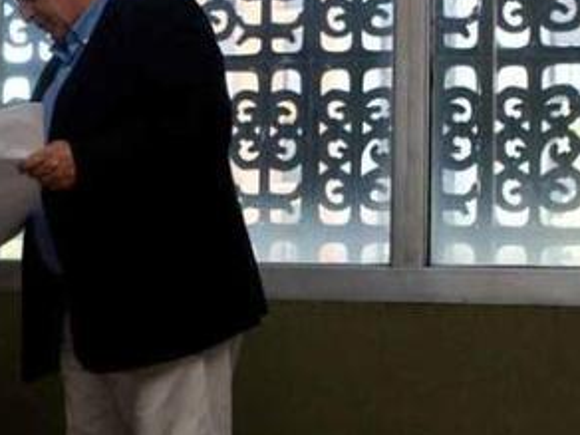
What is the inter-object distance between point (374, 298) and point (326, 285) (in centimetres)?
13

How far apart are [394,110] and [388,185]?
0.62 feet

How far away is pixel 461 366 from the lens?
3.70 m

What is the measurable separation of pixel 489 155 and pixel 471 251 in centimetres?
24

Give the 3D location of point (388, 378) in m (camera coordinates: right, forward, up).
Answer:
(0.24, 3.74, -0.40)

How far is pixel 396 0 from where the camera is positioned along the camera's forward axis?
379 cm

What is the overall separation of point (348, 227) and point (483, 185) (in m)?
0.35

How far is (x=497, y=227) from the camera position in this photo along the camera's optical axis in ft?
12.3

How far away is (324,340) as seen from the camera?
377cm

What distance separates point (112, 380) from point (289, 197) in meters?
1.43

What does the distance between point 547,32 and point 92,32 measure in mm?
1609

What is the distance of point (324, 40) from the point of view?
151 inches

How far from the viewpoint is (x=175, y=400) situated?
236 centimetres

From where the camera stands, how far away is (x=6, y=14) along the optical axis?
4.08m

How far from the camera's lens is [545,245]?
3.71m

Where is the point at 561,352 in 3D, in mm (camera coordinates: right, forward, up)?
(641, 3650, -322)

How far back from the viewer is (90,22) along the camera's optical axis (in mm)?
2471

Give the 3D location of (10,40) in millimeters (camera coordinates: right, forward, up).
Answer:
(-774, 4068, 493)
